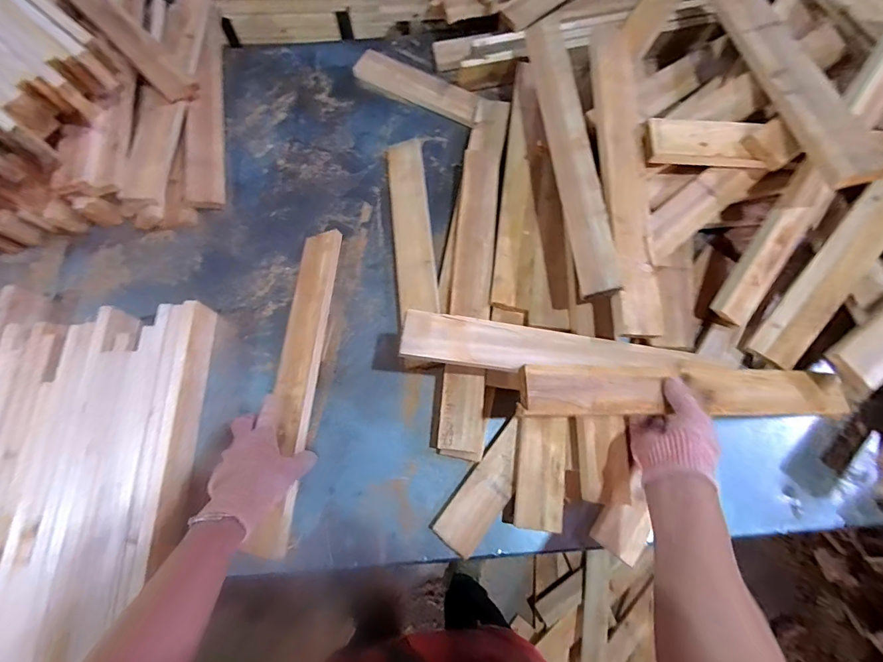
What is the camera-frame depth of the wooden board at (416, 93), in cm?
76.0
